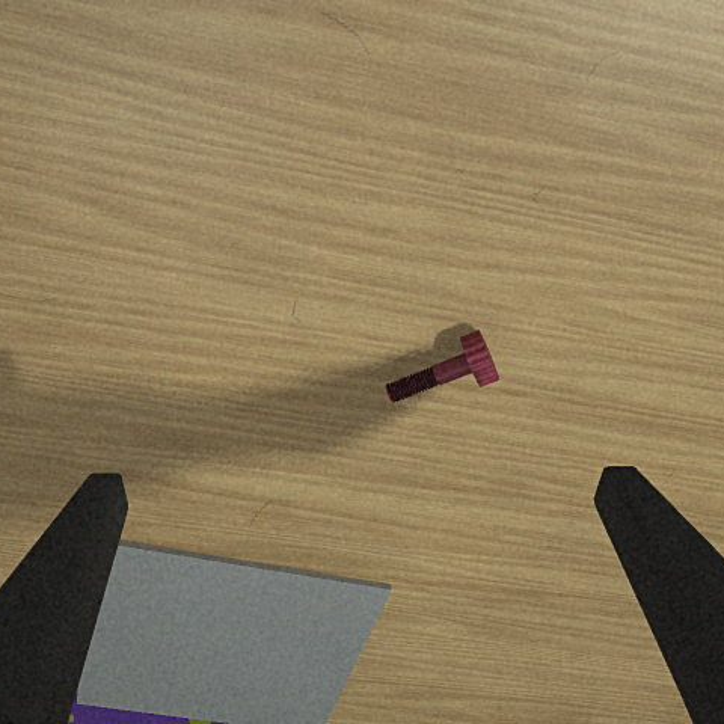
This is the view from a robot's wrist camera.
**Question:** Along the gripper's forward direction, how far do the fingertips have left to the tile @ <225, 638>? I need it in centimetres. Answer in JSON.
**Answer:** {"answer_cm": 5.2}

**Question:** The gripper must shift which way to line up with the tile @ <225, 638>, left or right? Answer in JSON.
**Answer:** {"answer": "left"}

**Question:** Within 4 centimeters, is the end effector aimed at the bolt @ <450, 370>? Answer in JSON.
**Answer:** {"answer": true}

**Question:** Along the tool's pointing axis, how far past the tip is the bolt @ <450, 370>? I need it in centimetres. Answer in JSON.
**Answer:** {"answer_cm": 4.6}

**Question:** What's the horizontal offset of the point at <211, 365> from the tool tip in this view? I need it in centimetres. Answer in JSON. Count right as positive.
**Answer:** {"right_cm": -3.9}

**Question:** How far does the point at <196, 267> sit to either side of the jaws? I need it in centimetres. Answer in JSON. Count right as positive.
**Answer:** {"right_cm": -4.0}

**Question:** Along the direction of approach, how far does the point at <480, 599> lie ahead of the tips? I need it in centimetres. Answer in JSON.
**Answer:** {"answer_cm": 5.4}

